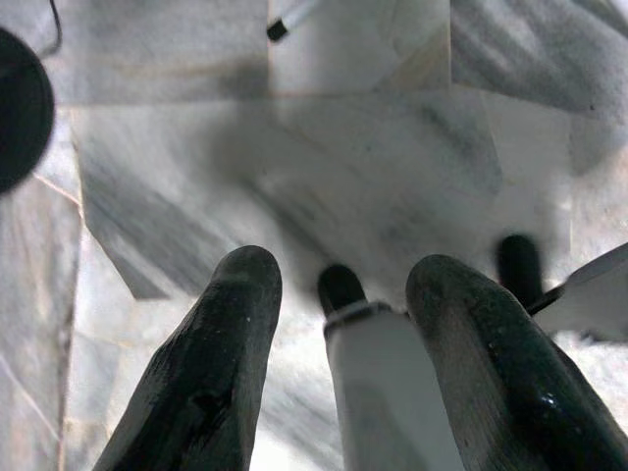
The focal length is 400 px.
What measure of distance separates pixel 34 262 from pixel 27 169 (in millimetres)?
153

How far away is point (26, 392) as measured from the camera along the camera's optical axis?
26.27 inches

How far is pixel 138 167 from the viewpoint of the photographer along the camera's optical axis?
0.644 meters

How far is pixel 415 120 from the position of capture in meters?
0.651

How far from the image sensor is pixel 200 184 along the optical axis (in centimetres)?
63.8

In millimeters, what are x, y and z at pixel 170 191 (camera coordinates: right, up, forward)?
(-246, 65, 646)

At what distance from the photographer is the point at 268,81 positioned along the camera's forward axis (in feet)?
2.064

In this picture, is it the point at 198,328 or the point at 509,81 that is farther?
the point at 509,81

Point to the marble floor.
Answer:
[324, 167]

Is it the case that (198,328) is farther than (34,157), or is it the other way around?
(34,157)

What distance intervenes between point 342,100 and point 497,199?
0.997ft

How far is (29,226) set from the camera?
2.123ft

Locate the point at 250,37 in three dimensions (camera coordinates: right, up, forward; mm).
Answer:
(-112, 309, 630)

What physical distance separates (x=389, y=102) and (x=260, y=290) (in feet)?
2.081

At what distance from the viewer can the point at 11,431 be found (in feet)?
2.211

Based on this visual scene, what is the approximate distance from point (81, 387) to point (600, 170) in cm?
95.6

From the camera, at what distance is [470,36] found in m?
0.628
